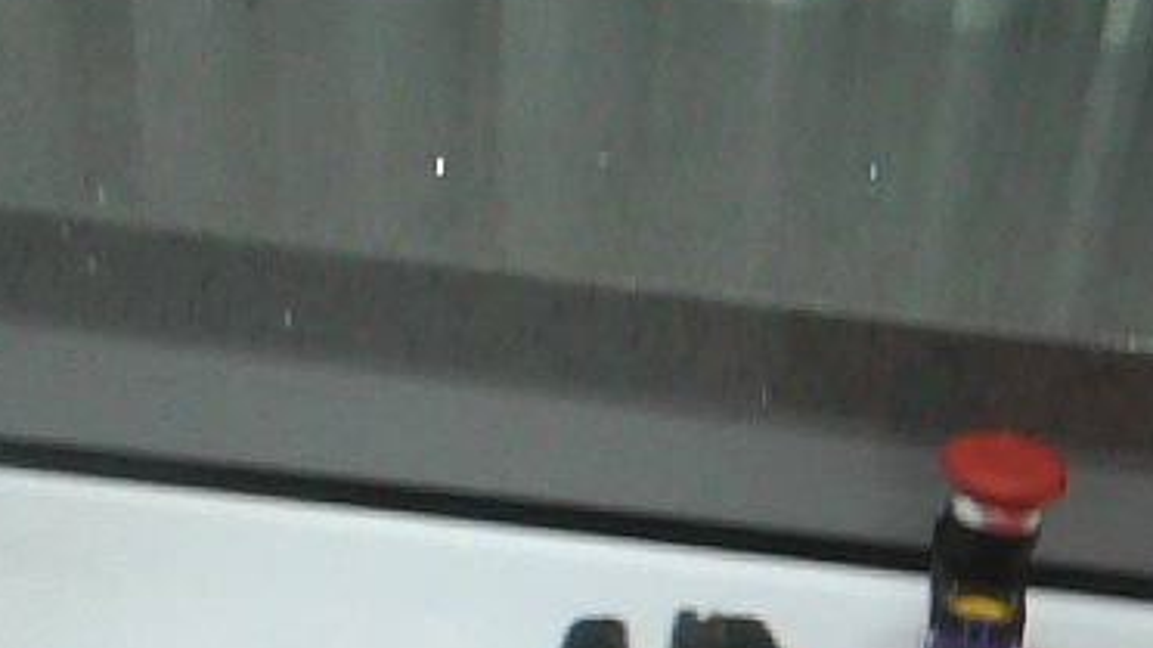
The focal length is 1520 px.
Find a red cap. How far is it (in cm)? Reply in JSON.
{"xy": [1015, 472], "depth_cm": 46.3}
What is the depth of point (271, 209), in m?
0.55
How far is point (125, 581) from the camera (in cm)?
49.5
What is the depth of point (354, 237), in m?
0.53
